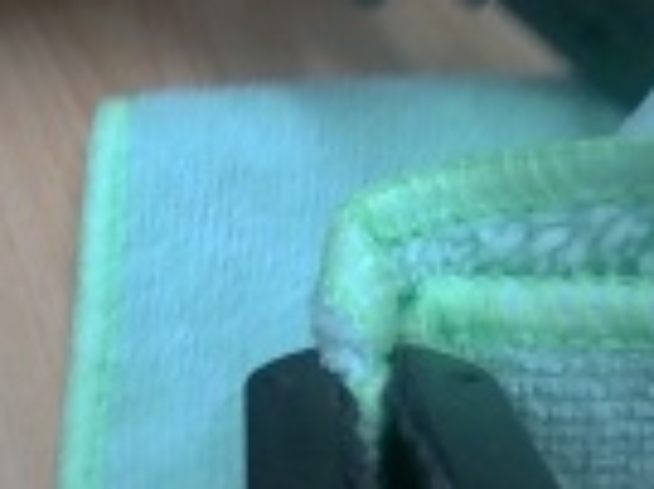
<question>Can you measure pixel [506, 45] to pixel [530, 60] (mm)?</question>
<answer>6 mm.</answer>
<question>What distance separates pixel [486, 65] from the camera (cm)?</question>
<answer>21.4 cm.</answer>
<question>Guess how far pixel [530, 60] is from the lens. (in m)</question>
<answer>0.213 m.</answer>
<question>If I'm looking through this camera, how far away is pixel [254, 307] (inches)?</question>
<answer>7.3 in.</answer>
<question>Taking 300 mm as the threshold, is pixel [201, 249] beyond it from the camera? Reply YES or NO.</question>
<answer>NO.</answer>
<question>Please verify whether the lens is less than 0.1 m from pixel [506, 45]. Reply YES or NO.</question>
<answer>NO.</answer>
